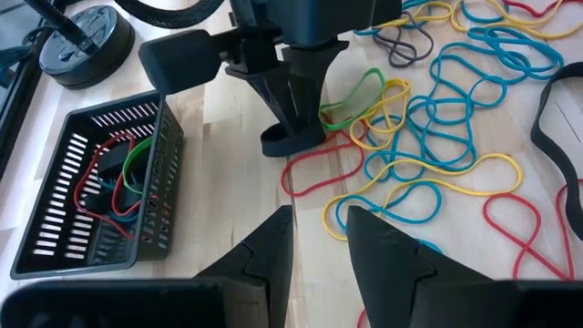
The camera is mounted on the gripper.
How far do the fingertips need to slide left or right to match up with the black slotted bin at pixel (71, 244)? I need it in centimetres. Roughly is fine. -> Roughly 21 centimetres left for the black slotted bin at pixel (71, 244).
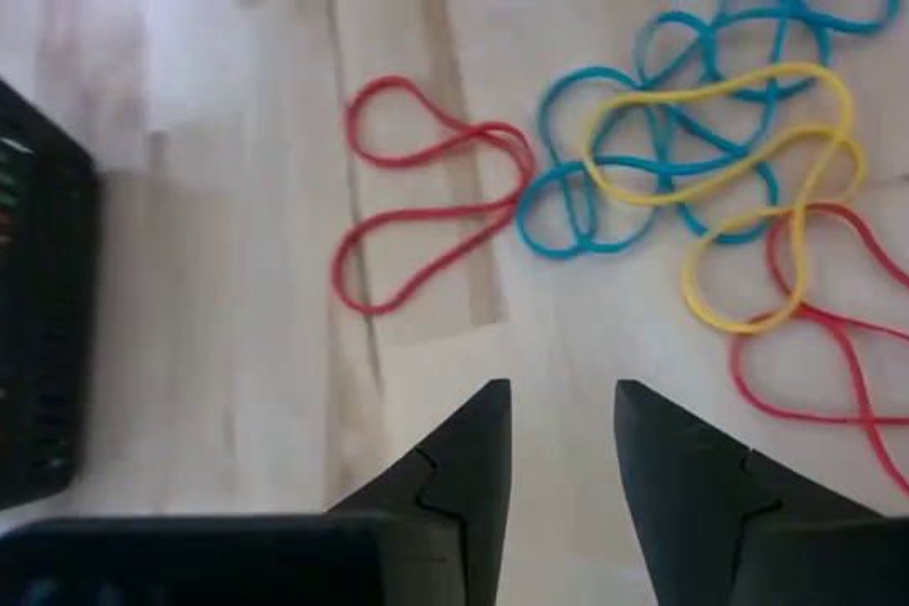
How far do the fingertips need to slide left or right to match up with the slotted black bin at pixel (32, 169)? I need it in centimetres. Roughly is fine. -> Roughly 17 centimetres left for the slotted black bin at pixel (32, 169).
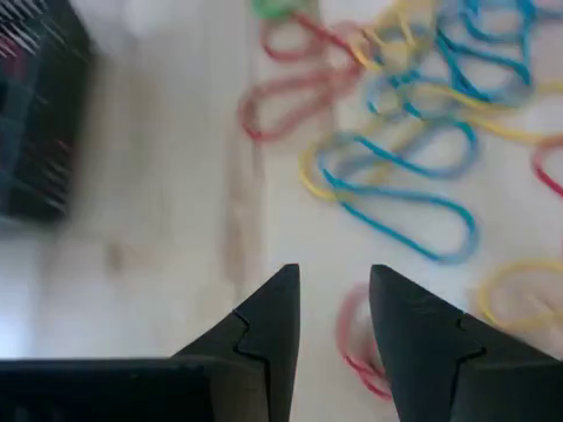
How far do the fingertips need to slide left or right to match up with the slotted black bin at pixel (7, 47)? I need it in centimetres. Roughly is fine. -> Roughly 21 centimetres left for the slotted black bin at pixel (7, 47).
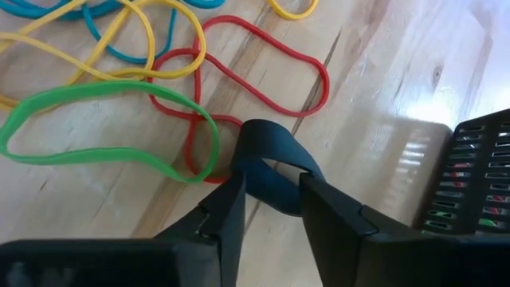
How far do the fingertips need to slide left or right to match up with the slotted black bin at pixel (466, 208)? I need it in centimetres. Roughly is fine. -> Roughly 11 centimetres right for the slotted black bin at pixel (466, 208).
